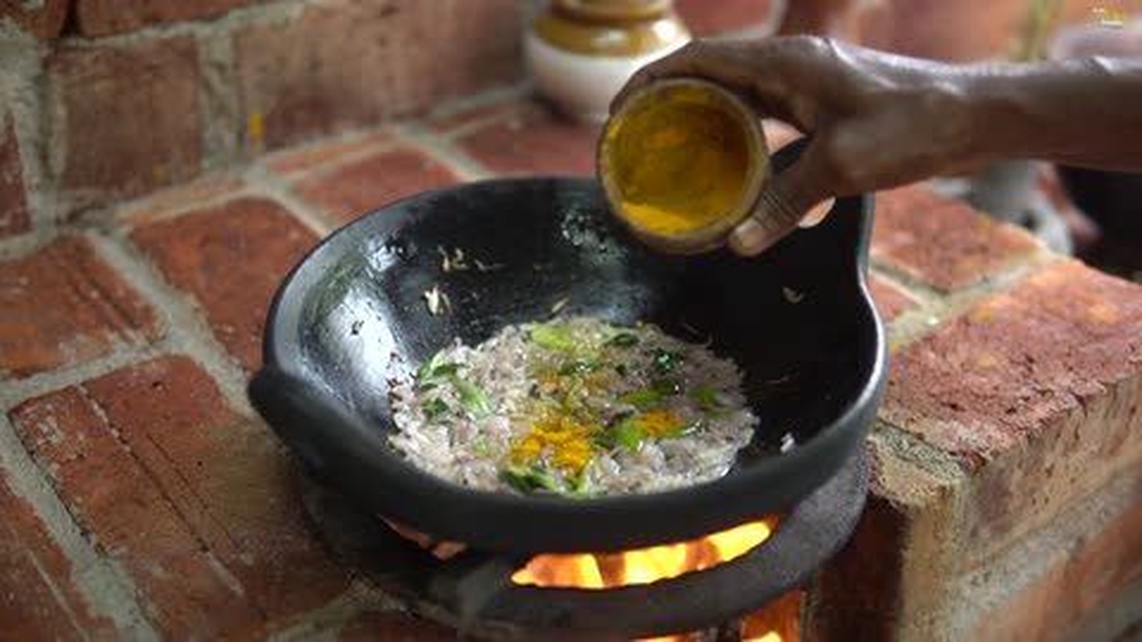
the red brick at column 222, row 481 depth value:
92 centimetres
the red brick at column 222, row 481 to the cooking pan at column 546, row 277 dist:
19 centimetres
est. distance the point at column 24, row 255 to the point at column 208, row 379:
16 centimetres
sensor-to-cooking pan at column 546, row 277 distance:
101 centimetres
